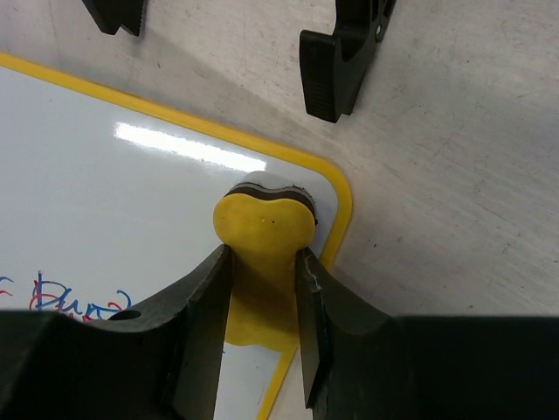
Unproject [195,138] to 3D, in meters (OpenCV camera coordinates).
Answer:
(-0.037, -0.033, 0.148)

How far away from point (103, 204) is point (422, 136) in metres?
0.147

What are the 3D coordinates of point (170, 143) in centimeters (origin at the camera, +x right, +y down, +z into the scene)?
(-4.8, -3.1, 15.0)

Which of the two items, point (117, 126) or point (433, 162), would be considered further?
point (117, 126)

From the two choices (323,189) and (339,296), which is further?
(323,189)

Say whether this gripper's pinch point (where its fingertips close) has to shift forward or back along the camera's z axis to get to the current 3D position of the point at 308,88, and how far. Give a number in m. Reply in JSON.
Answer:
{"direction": "back", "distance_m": 0.031}

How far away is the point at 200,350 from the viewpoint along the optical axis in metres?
0.077

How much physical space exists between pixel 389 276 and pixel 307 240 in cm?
3.8

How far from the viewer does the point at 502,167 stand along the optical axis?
11.2cm

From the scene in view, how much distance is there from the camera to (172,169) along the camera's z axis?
0.154 meters

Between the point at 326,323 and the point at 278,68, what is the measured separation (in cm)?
12.2

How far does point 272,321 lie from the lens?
15.0 centimetres

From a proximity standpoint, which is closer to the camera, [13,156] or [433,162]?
[433,162]

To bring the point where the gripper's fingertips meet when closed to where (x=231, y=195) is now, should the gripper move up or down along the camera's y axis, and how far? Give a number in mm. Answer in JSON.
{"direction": "up", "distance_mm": 24}

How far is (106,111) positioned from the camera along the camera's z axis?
0.148 meters

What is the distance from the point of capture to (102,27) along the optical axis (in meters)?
0.188

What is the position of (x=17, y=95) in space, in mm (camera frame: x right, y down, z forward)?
(-114, -52, 147)

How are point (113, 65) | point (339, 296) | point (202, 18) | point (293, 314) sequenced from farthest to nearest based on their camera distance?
1. point (113, 65)
2. point (202, 18)
3. point (293, 314)
4. point (339, 296)

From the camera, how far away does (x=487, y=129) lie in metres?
0.112

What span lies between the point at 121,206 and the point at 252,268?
7.5cm

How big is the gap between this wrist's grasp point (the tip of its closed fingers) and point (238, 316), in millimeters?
30

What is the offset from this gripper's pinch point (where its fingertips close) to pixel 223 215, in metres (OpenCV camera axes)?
(-0.016, -0.016, -0.015)

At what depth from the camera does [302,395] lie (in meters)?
0.086

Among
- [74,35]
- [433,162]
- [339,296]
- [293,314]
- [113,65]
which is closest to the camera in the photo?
[339,296]

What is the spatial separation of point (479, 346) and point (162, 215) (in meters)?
0.151

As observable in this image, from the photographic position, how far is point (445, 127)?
4.72 inches

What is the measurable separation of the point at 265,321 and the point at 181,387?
88mm
